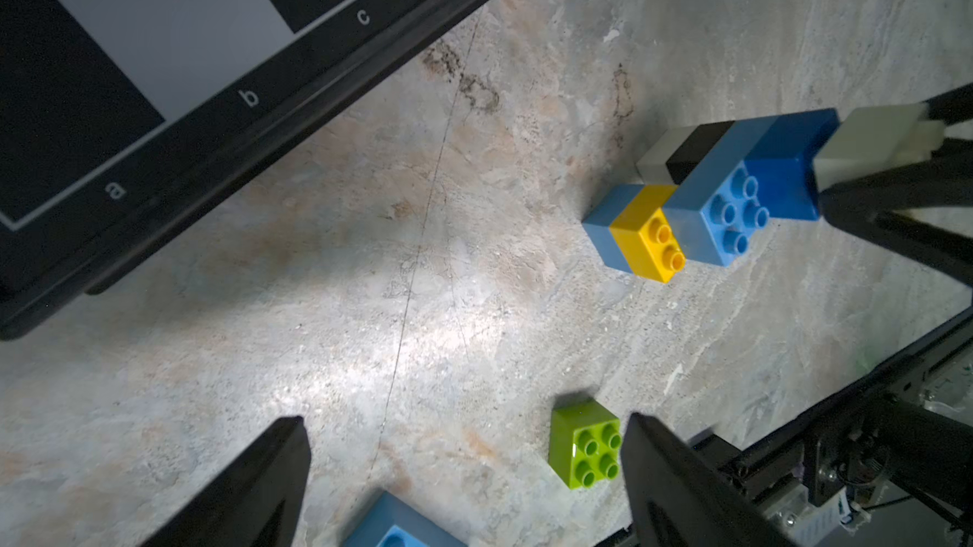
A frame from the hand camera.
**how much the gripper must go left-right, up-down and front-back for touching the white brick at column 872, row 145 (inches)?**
6.2 inches to the right; 2.0 inches up; 3.0 inches forward

